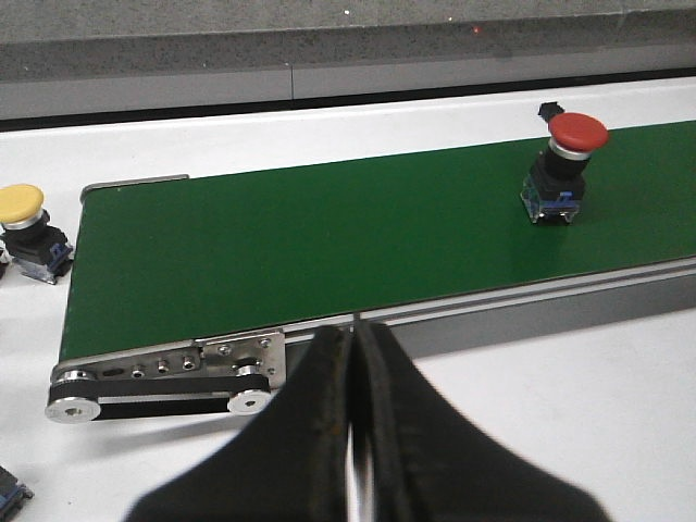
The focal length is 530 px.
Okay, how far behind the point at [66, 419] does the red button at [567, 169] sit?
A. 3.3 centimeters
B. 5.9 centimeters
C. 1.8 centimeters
B. 5.9 centimeters
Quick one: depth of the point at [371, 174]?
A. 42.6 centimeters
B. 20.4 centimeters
A. 42.6 centimeters
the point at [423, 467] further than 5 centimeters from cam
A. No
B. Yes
B. Yes
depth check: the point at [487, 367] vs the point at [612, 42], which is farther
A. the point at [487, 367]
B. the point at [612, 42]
B. the point at [612, 42]
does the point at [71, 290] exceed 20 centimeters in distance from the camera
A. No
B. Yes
B. Yes
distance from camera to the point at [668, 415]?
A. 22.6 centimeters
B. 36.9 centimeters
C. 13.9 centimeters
B. 36.9 centimeters
